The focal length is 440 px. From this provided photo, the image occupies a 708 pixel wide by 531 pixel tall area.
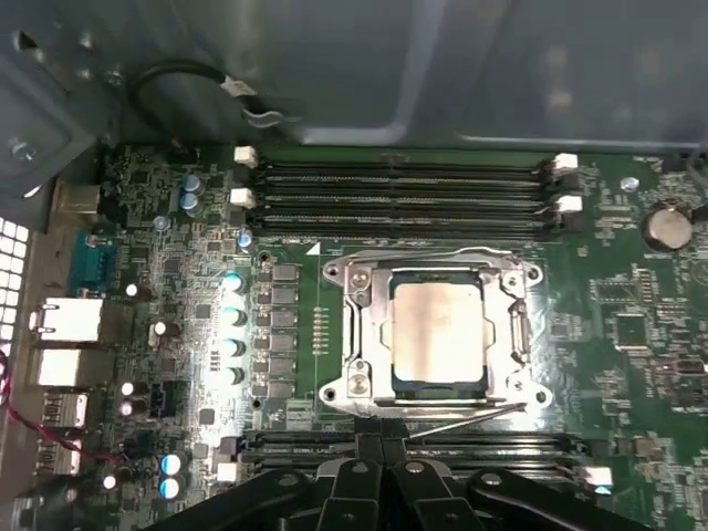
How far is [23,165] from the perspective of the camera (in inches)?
5.76

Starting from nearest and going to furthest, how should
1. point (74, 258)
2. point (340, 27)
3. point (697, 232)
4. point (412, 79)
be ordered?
point (340, 27)
point (412, 79)
point (74, 258)
point (697, 232)

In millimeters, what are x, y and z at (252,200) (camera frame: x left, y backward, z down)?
(46, -199, -32)

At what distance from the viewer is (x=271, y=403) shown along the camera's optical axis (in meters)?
0.194

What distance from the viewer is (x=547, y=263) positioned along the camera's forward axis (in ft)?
0.686

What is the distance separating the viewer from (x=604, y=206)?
0.707 feet

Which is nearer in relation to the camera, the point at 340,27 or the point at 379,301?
the point at 340,27

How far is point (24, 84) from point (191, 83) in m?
0.058

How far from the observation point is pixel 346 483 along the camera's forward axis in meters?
0.105

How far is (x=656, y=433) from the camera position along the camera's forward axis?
0.195 meters

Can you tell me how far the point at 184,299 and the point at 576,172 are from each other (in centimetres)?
20.2

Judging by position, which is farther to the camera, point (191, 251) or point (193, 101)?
point (191, 251)

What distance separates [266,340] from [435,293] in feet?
0.261

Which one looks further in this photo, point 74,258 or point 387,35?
point 74,258

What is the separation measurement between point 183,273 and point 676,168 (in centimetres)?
25.0

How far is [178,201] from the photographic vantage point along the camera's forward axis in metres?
0.212

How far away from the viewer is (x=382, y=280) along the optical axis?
7.88 inches

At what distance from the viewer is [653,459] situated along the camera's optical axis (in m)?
0.192

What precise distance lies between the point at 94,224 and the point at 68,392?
2.91 inches

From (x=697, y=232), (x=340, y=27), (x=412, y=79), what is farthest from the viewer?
(x=697, y=232)

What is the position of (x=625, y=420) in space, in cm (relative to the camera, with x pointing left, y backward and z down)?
(-12.3, -19.6, 6.8)

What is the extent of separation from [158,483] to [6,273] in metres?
0.104

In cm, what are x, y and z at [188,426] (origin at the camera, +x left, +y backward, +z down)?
(7.3, -19.2, 6.9)
